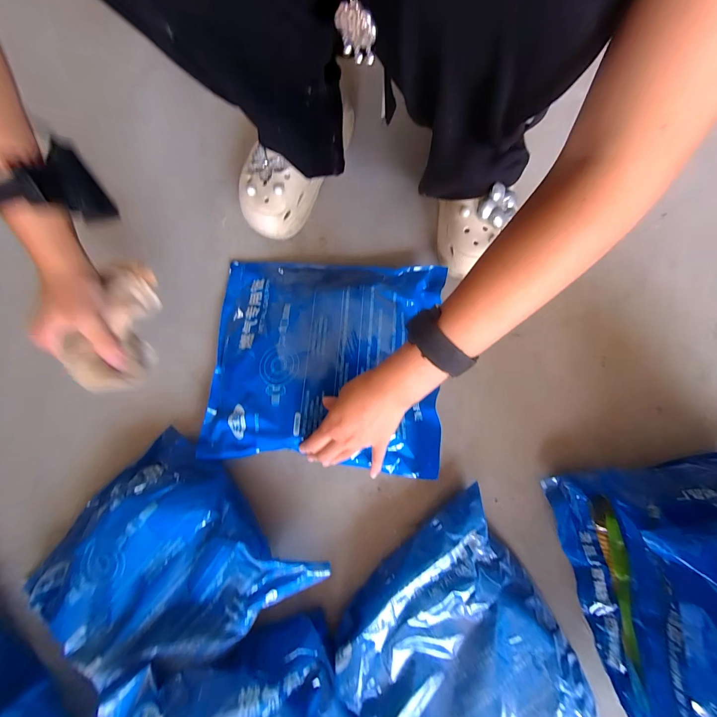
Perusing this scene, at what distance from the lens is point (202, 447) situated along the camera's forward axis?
38.7 cm

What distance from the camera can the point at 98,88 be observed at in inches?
21.01

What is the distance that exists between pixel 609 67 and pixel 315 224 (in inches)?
15.50

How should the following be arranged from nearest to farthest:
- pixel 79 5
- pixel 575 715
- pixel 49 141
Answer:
pixel 49 141
pixel 575 715
pixel 79 5

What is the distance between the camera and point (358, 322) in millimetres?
407

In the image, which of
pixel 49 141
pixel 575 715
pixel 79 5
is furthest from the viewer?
pixel 79 5

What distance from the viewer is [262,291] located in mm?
435

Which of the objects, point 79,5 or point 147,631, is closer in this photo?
point 147,631

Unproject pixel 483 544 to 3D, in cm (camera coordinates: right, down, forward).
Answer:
(14.5, 21.5, 35.8)

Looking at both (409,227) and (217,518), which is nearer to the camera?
(217,518)

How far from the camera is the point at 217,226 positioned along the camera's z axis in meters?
0.475

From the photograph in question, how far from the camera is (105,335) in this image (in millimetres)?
301

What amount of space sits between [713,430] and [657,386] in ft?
0.270

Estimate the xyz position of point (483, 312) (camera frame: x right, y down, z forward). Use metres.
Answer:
(0.086, -0.032, 0.214)

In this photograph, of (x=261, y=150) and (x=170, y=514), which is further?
(x=261, y=150)

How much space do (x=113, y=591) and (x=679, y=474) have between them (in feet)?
2.078

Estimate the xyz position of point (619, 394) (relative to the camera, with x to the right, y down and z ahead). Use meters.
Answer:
(0.365, 0.050, 0.434)

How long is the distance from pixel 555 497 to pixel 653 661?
15.1 centimetres

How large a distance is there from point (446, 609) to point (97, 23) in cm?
100.9

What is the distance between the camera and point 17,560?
14.76 inches

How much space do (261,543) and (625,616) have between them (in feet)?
1.293

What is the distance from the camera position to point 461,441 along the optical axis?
1.339 feet

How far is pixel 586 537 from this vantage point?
0.359 metres
